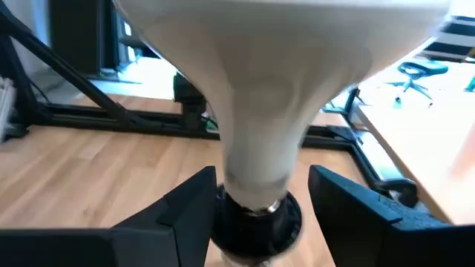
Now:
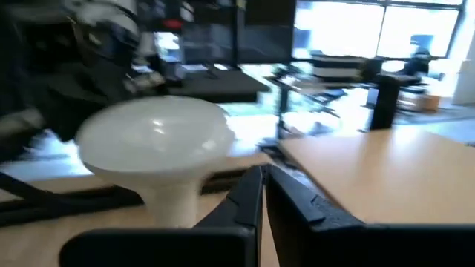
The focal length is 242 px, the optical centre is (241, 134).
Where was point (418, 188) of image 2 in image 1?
out of view
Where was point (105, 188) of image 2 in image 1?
[170, 115]
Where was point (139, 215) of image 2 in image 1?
[202, 149]
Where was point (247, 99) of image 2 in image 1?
hidden
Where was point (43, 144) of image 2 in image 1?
[125, 69]
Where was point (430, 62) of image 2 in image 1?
out of view
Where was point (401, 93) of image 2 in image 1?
out of view
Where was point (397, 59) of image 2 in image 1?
out of view
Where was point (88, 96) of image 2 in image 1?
moved
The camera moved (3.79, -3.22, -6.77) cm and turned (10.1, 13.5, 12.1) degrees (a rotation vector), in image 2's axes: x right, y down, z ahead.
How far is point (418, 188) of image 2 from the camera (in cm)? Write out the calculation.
Match in image 1: out of view, so can't triangulate
Depth by eye ≈ 67.3 cm
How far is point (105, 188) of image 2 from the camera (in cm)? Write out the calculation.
Match in image 1: (170, 115)
Lens distortion: small
Without the rotation = (170, 115) rotated by (-10.1, -13.5, -12.1) degrees = (104, 182)
Parallax in y = 182 - 188 = -6 px, too small to triangulate
Depth by eye ≈ 58.9 cm
